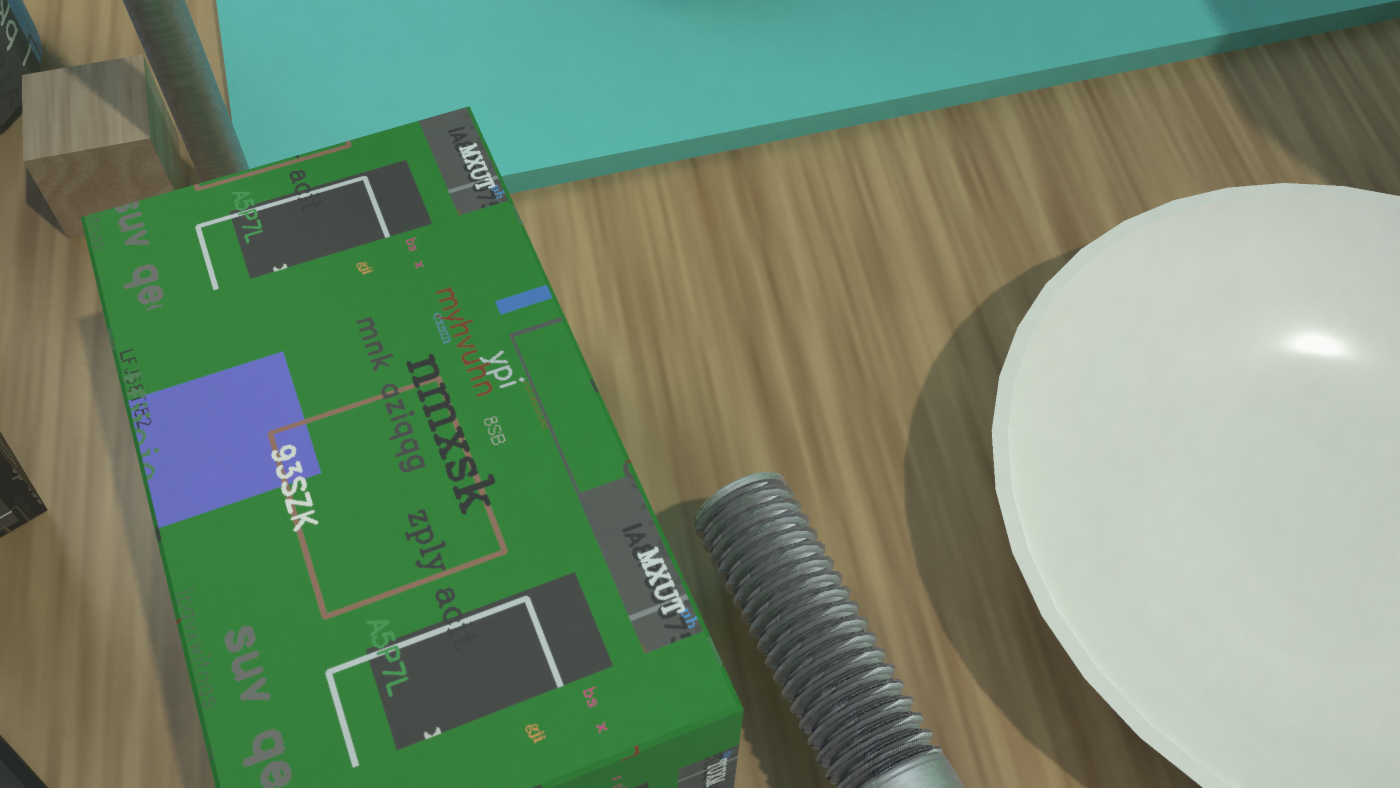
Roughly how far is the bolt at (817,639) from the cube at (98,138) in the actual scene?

19.2 centimeters

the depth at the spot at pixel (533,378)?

22.3 centimeters

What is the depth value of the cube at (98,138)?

30.1 centimeters

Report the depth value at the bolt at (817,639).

23.5 centimeters

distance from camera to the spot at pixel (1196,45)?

35.4 centimeters

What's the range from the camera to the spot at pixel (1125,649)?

25.8 centimeters

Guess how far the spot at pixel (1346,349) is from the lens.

30.0 centimeters

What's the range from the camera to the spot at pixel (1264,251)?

29.8 centimeters

